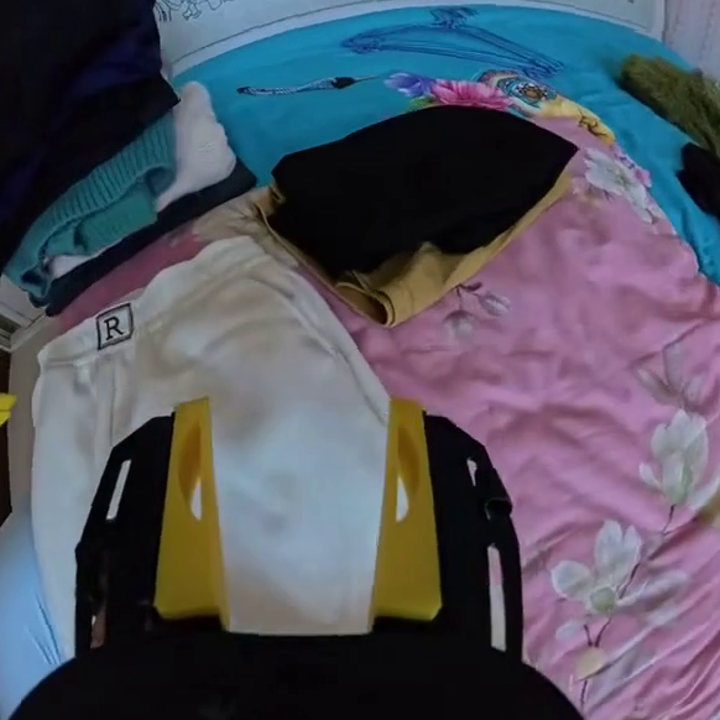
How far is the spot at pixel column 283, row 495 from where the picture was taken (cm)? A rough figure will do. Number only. 24
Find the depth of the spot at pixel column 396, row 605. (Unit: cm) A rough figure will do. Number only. 6
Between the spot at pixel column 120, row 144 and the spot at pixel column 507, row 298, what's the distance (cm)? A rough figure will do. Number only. 37
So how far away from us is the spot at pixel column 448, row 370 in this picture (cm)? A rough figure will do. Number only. 27
